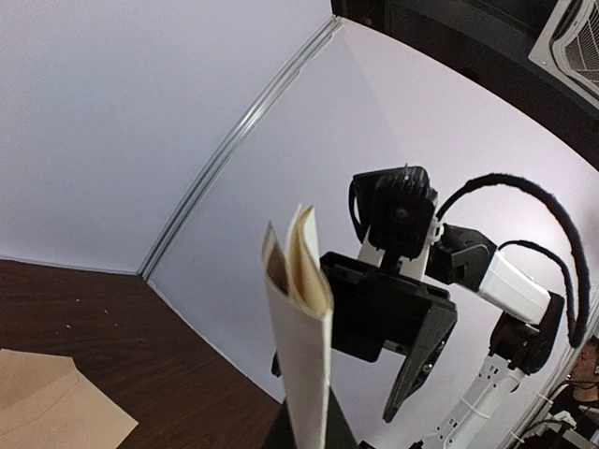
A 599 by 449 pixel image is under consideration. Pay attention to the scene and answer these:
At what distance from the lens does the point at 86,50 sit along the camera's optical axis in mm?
349

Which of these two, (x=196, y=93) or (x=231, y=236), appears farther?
(x=231, y=236)

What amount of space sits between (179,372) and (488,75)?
10.084ft

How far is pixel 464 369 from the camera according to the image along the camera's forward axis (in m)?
0.61

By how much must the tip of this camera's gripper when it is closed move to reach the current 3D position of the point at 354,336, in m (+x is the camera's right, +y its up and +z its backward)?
(0.034, -0.024, -0.133)

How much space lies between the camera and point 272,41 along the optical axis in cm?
71.3

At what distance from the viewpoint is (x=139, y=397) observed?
362mm

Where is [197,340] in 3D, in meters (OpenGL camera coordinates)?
(-0.243, -0.237, -0.643)

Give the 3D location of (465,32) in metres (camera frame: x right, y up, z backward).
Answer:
(1.313, 1.678, -2.033)

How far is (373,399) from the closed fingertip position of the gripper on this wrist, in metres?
0.65

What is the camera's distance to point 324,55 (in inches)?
32.52

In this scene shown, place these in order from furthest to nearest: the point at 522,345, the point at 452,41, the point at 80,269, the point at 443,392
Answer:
the point at 452,41
the point at 443,392
the point at 80,269
the point at 522,345

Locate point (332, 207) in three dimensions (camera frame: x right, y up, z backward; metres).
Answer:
(0.058, 0.062, -0.730)

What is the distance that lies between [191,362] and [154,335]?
88mm

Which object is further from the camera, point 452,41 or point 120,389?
point 452,41

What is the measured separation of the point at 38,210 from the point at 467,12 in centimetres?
291.1

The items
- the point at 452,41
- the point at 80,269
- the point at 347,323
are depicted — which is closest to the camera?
the point at 347,323

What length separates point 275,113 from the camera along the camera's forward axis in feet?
2.67

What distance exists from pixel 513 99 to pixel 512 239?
2.47 metres

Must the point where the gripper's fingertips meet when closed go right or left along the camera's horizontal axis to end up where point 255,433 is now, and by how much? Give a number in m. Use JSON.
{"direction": "left", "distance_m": 0.089}

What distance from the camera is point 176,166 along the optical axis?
694 mm

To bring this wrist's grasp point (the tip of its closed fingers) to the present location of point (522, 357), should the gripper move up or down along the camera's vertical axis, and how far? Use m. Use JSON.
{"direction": "down", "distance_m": 0.128}

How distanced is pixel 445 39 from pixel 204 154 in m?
2.70

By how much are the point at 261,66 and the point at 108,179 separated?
1.566ft

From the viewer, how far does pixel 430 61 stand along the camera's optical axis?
76.1 centimetres

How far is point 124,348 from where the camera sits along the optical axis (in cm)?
43.6
